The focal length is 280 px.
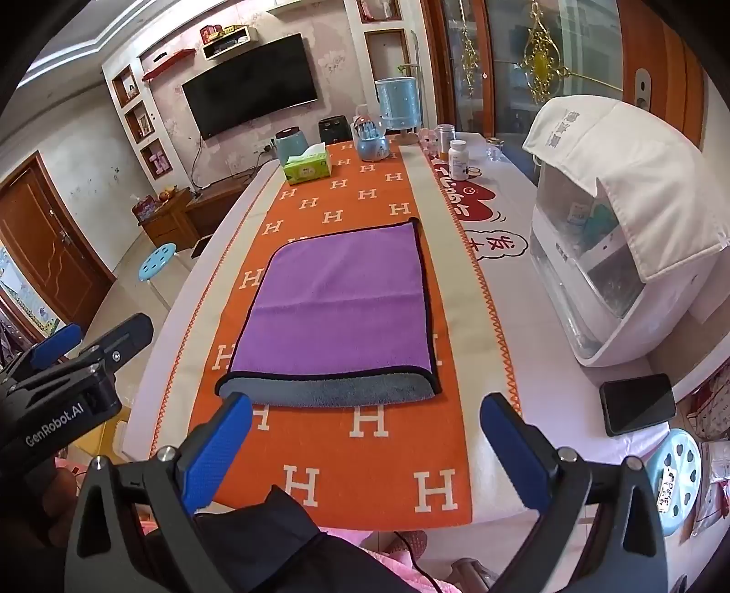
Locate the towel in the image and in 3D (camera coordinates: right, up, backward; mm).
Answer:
(342, 297), at (-36, 25, -432)

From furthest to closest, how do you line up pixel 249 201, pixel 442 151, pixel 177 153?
1. pixel 177 153
2. pixel 249 201
3. pixel 442 151

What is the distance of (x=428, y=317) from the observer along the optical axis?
0.38m

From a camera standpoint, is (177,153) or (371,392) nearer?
(371,392)

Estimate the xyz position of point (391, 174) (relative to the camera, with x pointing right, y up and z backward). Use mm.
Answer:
(70, 382, -700)

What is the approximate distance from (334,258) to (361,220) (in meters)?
0.13

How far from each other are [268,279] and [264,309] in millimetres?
74

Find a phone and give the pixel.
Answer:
(639, 404)

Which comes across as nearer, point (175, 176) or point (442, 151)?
point (442, 151)

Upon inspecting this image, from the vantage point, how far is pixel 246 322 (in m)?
0.44

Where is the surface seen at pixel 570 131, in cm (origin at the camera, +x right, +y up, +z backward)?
(23.1, 20.6, -19.9)

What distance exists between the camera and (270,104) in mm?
1705

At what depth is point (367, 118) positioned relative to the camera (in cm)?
69.2

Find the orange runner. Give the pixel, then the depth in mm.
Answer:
(365,465), 275 mm

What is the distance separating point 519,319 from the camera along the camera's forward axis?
35.7 cm

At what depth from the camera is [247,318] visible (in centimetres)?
44.4

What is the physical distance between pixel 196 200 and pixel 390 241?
2.44 meters

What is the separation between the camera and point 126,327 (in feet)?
0.35

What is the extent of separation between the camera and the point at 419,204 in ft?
1.89

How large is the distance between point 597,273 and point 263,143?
2.59m
